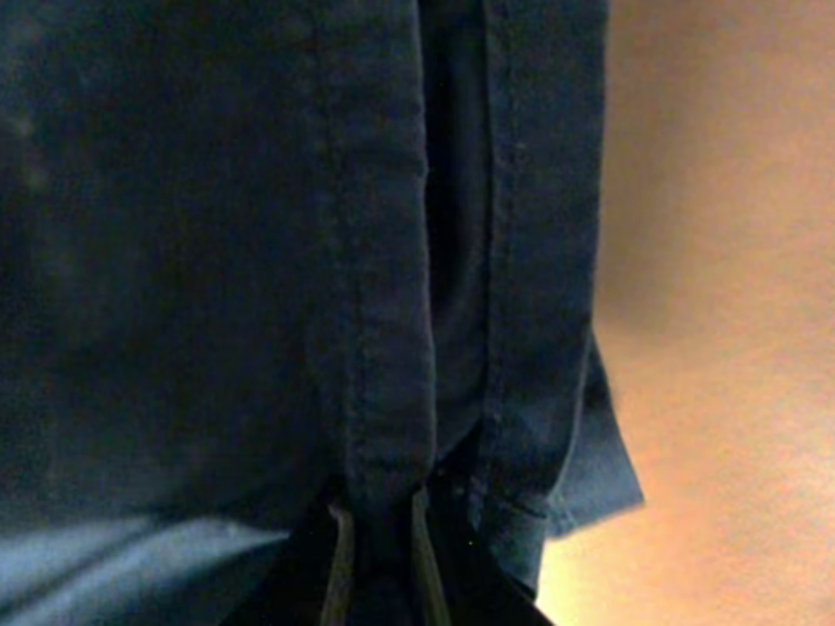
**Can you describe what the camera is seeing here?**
Dark blue fabric, possibly a garment, covers most of the view, with folded, stitched edges running down it. A tan or light brown surface shows on the right. The tips of what look like the gripper's fingers are at the bottom, up against the cloth.

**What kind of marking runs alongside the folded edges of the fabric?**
Lines of dark stitching run alongside the folded edges.

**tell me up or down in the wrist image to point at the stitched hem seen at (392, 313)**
Up

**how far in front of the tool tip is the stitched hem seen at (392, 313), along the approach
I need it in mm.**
8mm

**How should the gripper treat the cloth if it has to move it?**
Pinch it firmly by a folded edge and lift slowly so it doesn't slip or bunch up.

